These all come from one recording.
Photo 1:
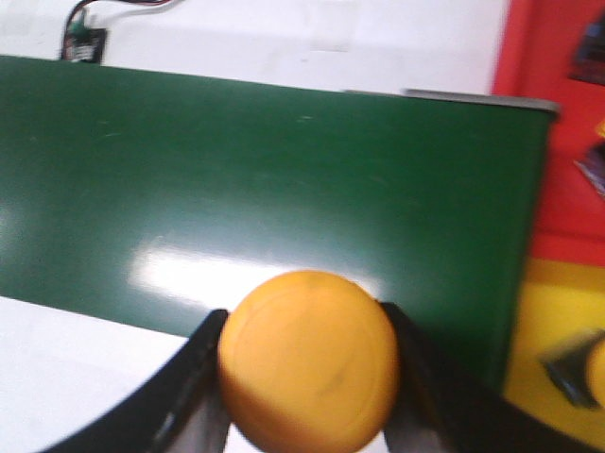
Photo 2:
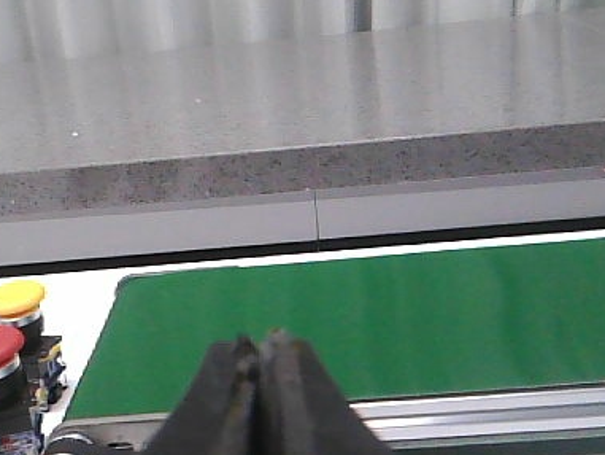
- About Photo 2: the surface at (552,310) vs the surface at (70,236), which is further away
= surface at (70,236)
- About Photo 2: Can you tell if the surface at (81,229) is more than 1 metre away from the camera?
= No.
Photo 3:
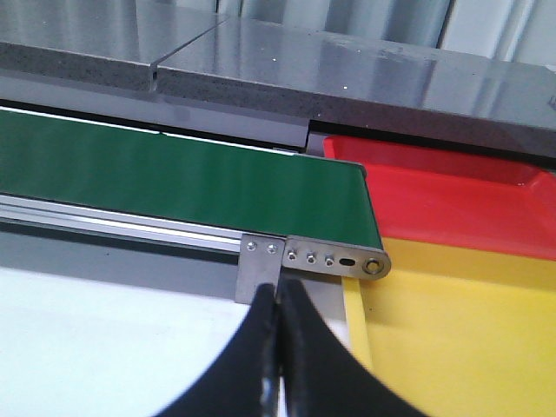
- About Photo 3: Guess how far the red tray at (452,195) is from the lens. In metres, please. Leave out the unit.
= 0.577
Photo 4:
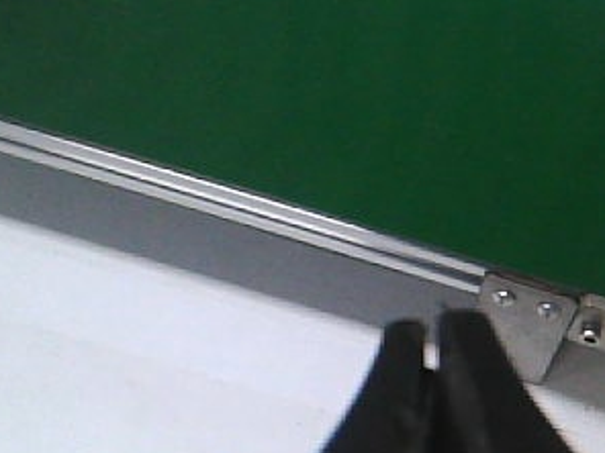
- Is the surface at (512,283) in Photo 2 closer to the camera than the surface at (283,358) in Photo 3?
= No.
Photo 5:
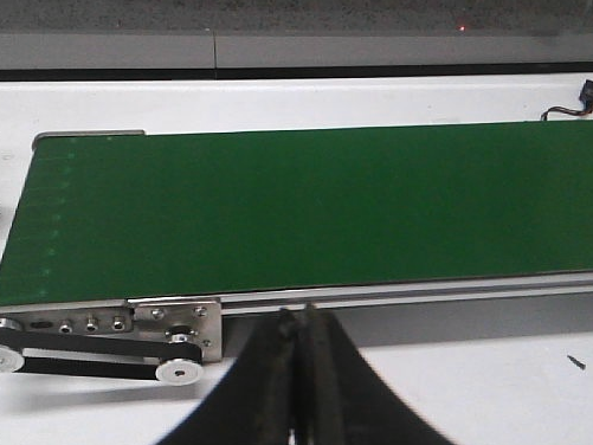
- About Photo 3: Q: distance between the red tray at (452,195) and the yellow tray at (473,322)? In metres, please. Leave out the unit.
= 0.249
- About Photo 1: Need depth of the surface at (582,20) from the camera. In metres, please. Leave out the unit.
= 0.312
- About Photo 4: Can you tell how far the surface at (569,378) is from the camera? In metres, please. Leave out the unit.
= 0.393
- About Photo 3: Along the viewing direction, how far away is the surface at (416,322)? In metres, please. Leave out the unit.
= 0.355
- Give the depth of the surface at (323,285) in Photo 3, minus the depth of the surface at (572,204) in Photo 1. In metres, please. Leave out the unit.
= 0.098
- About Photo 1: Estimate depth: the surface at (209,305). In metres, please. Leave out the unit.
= 0.246
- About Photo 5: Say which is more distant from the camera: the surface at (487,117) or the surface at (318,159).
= surface at (487,117)
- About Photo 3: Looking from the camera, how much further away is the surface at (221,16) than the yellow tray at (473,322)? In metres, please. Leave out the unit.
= 0.725
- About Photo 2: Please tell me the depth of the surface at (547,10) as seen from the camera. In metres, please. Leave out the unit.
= 1.211
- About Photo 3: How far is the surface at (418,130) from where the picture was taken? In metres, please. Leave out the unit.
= 0.594
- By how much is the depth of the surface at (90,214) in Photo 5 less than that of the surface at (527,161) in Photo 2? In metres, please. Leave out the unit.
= 0.270
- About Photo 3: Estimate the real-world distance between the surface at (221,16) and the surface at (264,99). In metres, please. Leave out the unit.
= 0.607
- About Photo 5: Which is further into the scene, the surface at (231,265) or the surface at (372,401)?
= surface at (231,265)
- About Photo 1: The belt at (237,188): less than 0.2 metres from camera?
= No.
